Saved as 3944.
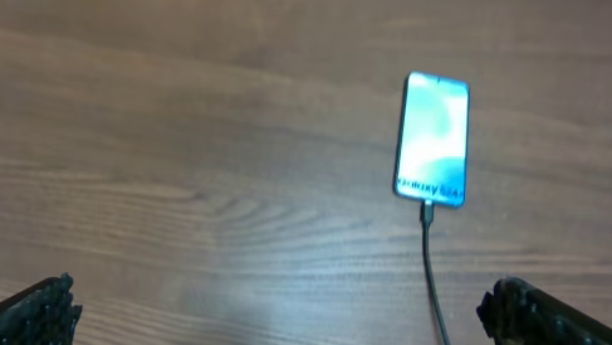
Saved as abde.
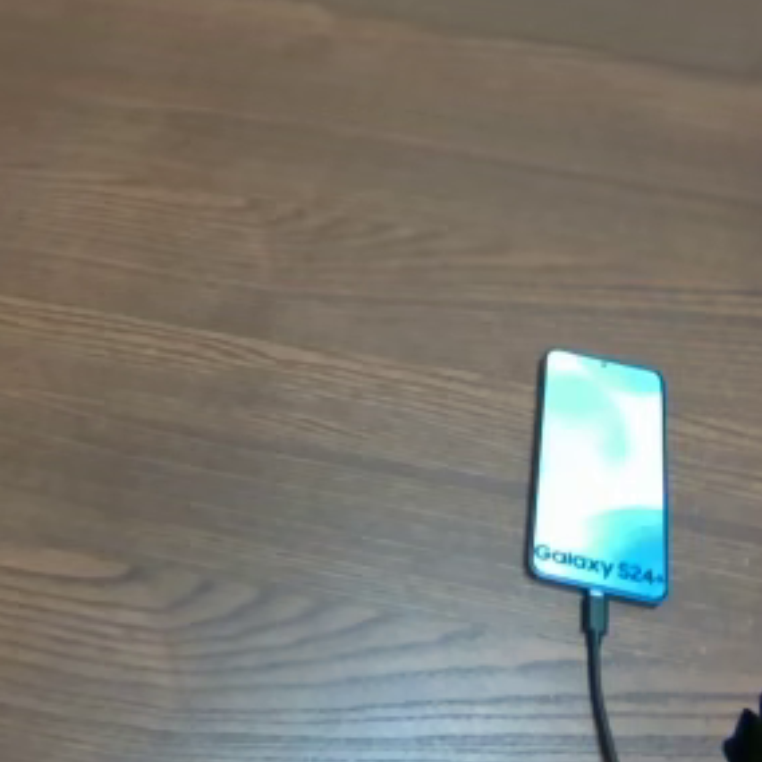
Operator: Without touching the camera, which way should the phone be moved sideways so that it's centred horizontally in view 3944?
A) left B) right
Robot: A
